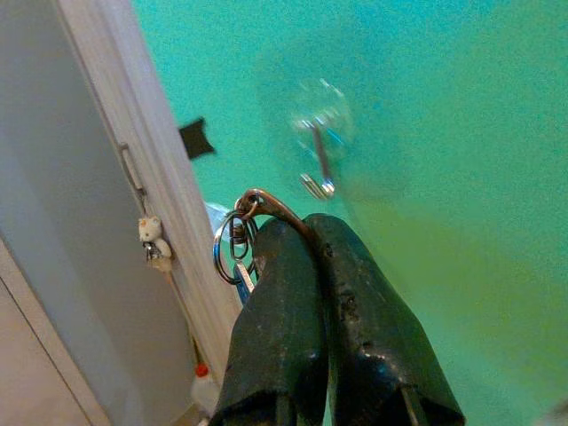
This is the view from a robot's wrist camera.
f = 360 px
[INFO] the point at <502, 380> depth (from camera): 13.4 centimetres
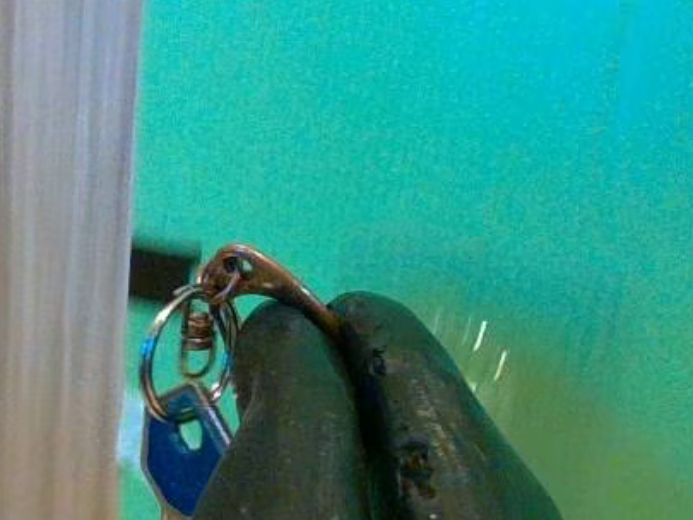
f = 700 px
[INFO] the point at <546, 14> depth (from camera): 12.5 centimetres
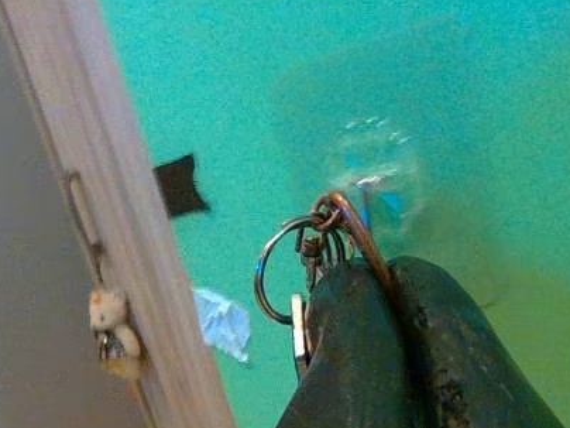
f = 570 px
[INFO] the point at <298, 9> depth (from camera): 13.9 centimetres
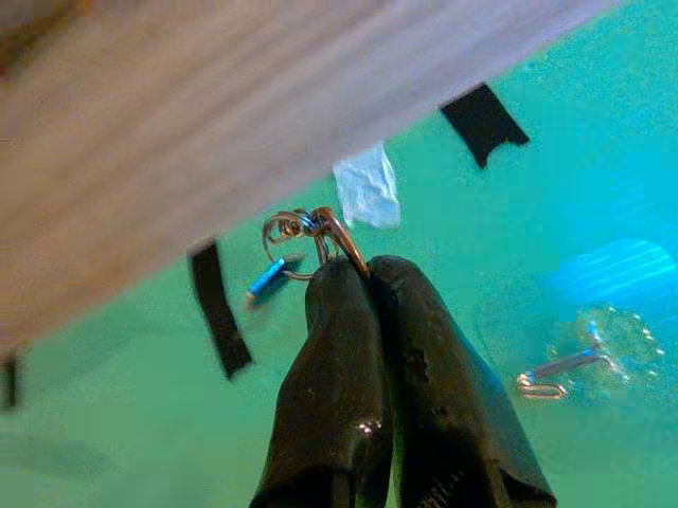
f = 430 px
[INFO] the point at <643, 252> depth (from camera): 13.3 centimetres
